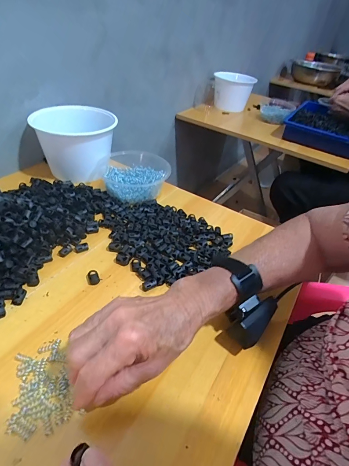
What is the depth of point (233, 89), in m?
1.056
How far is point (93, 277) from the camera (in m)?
0.394
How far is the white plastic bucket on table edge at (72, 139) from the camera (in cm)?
58.4
